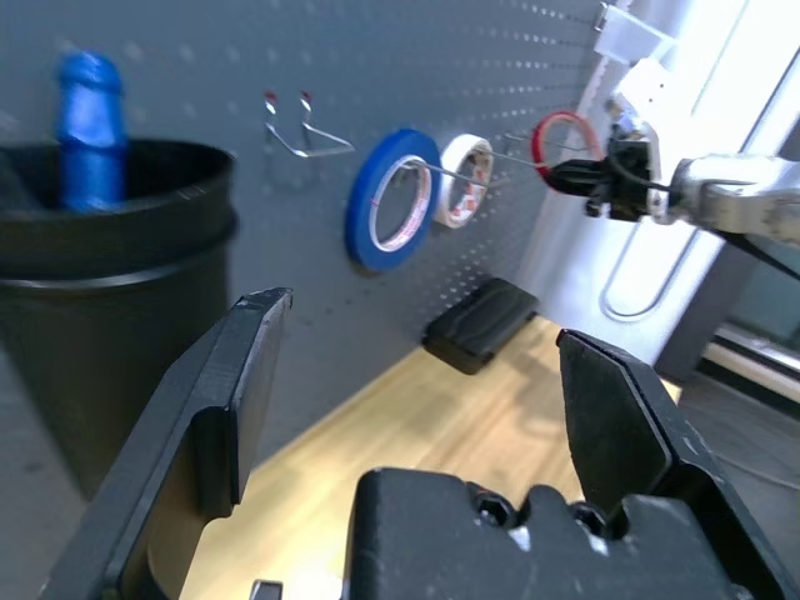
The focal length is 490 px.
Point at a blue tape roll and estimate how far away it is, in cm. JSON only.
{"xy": [404, 146], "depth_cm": 36.7}
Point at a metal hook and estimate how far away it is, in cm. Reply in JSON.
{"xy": [270, 100], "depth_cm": 26.9}
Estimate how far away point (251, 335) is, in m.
0.096
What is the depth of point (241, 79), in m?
0.250
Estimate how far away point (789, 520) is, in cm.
122.7
